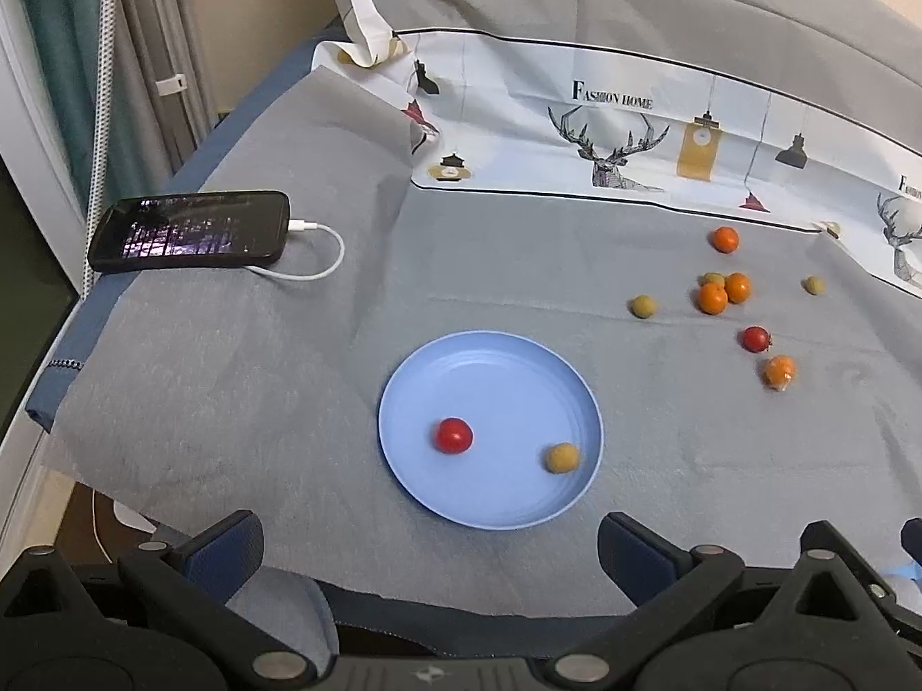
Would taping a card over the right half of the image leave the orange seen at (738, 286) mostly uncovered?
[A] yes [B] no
[B]
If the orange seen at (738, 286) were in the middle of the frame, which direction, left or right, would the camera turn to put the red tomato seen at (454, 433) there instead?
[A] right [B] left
[B]
